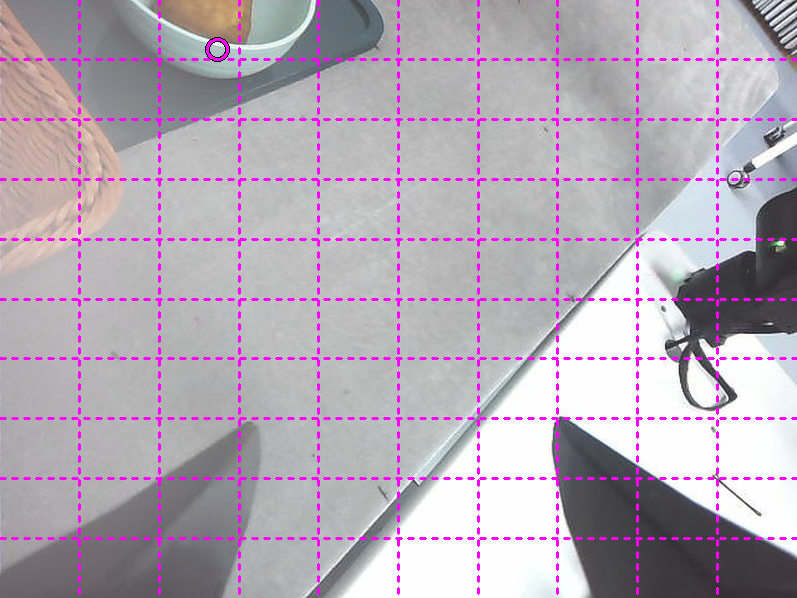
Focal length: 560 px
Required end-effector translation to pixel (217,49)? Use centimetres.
I'd say 10.4cm to the left, 9.0cm up and 23.1cm forward.

